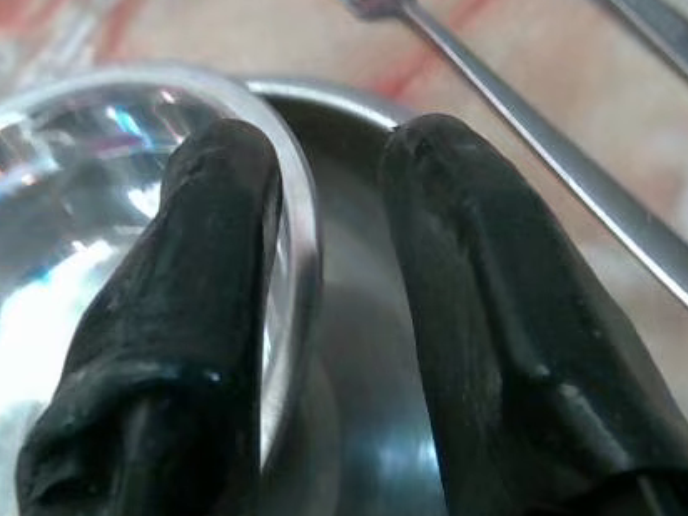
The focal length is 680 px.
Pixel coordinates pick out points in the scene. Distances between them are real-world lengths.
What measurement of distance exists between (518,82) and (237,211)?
0.139m

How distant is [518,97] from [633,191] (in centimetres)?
4.3

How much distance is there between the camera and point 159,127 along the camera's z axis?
0.160 metres

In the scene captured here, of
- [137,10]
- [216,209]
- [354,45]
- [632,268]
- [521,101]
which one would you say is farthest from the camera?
[137,10]

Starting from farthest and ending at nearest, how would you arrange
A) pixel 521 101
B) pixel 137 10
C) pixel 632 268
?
pixel 137 10 > pixel 521 101 > pixel 632 268

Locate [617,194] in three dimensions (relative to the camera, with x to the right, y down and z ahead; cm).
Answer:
(6.3, -1.5, 15.9)

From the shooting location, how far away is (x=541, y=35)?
19.5 centimetres

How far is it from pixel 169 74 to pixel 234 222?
0.097 metres

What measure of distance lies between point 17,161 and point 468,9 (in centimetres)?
14.2

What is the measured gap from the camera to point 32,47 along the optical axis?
30.5 centimetres

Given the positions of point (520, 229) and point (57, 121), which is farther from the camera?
point (57, 121)

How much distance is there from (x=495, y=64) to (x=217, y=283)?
155mm

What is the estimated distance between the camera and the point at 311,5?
0.243m

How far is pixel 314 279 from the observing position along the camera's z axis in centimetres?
11.5

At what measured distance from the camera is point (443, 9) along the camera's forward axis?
0.216 m

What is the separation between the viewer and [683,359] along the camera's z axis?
0.136 m

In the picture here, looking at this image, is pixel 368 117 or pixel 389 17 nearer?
pixel 368 117

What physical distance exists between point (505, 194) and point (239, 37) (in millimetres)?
198

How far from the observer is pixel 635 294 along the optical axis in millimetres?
146

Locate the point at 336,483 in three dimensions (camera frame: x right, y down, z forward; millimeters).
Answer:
(-2, 45, 136)

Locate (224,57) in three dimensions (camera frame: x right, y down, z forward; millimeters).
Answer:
(-44, -74, 243)

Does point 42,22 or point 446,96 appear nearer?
point 446,96

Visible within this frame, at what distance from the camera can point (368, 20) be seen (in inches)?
8.87
